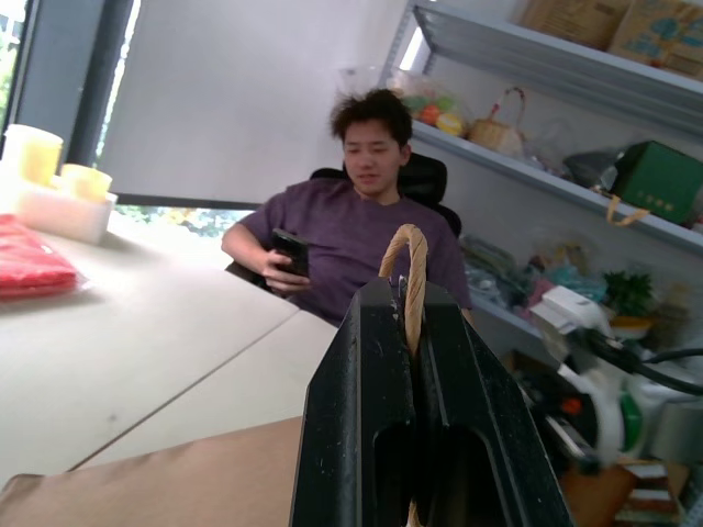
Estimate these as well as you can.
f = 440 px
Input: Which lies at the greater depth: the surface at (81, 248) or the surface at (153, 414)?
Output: Comparing the surface at (81, 248) with the surface at (153, 414), the object at greater depth is the surface at (81, 248).
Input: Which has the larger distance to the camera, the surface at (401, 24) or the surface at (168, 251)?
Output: Of the pair the surface at (401, 24) and the surface at (168, 251), the one farther out is the surface at (401, 24).
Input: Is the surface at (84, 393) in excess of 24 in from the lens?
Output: No.
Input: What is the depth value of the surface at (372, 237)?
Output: From where the picture was taken, the surface at (372, 237) is about 43.2 in away.
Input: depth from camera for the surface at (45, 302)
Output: The surface at (45, 302) appears at a camera distance of 16.8 in.
